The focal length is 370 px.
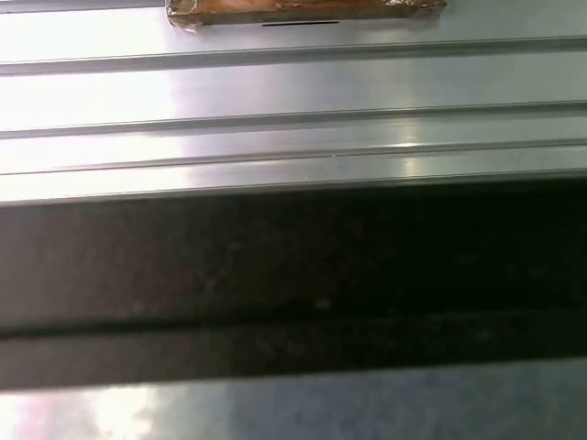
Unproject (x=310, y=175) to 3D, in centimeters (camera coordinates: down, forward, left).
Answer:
(-2.7, 20.5, -1.1)

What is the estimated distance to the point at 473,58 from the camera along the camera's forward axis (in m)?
0.210

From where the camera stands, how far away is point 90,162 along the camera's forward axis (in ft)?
0.666

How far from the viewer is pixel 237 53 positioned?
0.681 ft

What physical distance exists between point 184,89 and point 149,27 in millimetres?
43

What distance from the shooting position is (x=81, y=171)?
20.3 cm

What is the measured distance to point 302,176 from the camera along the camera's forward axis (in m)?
0.205

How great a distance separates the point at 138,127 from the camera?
8.06 inches

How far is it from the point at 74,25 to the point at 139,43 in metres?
0.040

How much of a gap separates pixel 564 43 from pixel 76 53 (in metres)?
0.283

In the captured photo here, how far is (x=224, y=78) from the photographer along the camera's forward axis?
207 millimetres

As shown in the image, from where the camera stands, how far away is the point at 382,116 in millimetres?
208

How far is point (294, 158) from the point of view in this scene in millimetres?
206

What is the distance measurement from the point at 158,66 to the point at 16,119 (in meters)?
0.085

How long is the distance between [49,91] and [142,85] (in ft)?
0.173

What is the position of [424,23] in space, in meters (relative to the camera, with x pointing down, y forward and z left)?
(-0.117, 0.211, -0.078)

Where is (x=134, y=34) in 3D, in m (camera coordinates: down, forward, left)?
(-0.109, 0.207, 0.090)
